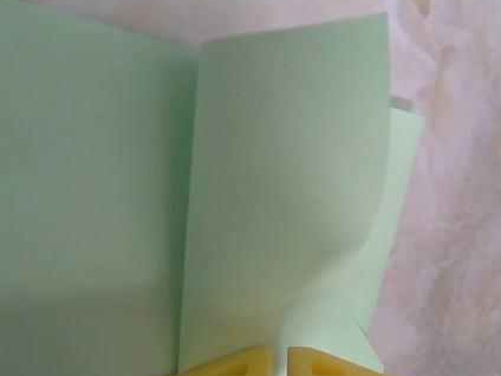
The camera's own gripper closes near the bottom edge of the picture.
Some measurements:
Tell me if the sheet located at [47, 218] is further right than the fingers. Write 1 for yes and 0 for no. 0
